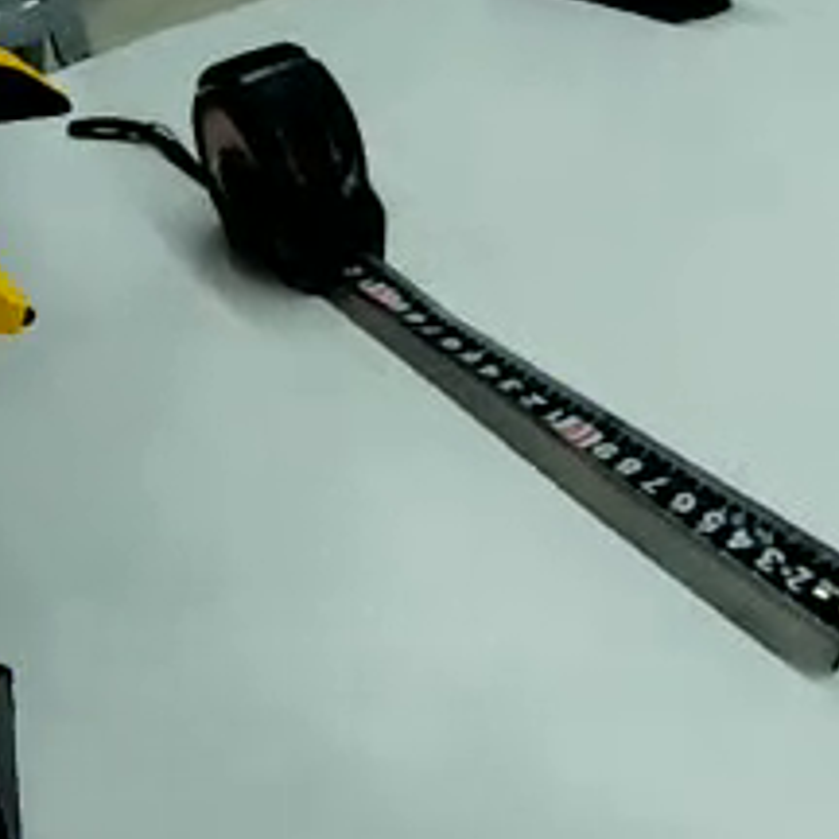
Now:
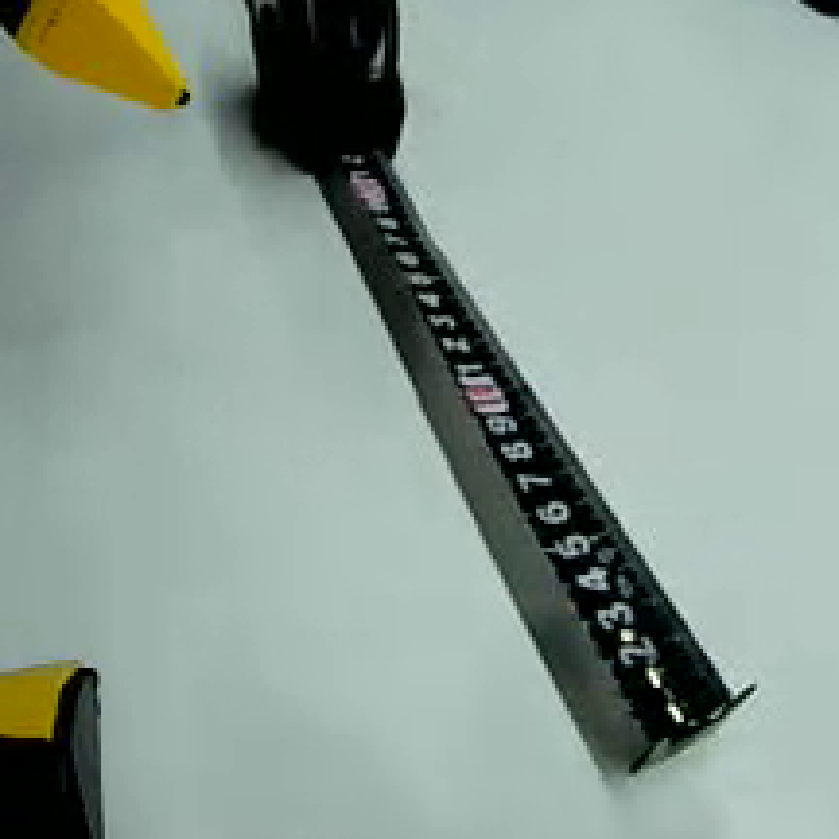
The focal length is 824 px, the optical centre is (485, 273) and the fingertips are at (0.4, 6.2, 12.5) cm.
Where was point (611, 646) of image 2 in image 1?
[781, 584]
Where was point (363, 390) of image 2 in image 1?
[464, 468]
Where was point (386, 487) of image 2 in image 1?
[521, 539]
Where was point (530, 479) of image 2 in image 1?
[652, 484]
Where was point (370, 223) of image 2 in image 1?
[399, 323]
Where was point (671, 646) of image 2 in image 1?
[823, 564]
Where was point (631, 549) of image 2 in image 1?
[756, 506]
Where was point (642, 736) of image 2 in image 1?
out of view
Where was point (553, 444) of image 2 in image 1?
[653, 450]
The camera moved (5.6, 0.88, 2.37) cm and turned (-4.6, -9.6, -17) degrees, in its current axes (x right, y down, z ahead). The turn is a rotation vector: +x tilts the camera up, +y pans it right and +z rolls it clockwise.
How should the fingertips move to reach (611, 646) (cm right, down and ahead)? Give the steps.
In image 1: (781, 584)
Lens distortion: significant, but it mostly cancels in the depth
Corrected for the turn = (781, 584) rotated by (4.6, 9.6, 17) degrees = (832, 624)
Parallax in x = 832 - 611 = 221 px
Pixels from centre = 832 - 485 = 347 px
Depth = (focal length · move right - pixels from centre · move ahead) / parallax = (824 · 5.6 - 347 · 2.37) / 221 = (4614.4 - 822.39) / 221 = 3792.01 / 221 = 17.2 cm
Right of the camera ≈ 2.9 cm
Down from the camera ≈ 8.4 cm
Offset = (right, down, depth) - fingertips = (2.9, 8.4, 17.2) - (0.4, 6.2, 12.5) = (2.5, 2.2, 4.7) cm
Between the fingers? no
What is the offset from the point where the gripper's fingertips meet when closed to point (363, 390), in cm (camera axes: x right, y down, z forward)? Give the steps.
In image 1: (464, 468)
Lens distortion: small
Corrected for the turn = (464, 468) rotated by (4.6, 9.6, 17) degrees = (554, 407)
Parallax in x = 554 - 363 = 191 px
Pixels from centre = 554 - 485 = 69 px
Depth = (focal length · move right - pixels from centre · move ahead) / parallax = (824 · 5.6 - 69 · 2.37) / 191 = (4614.4 - 163.53) / 191 = 4450.87 / 191 = 23.3 cm
Right of the camera = (x - centre x) · depth / focal length = (363 - 485) · 23.3 / 824 = -3.4 cm
Down from the camera = (y - centre y) · depth / focal length = (390 - 273) · 23.3 / 824 = 3.3 cm
Offset = (right, down, depth) - fingertips = (-3.4, 3.3, 23.3) - (0.4, 6.2, 12.5) = (-3.8, -2.9, 10.8) cm
Between the fingers? no
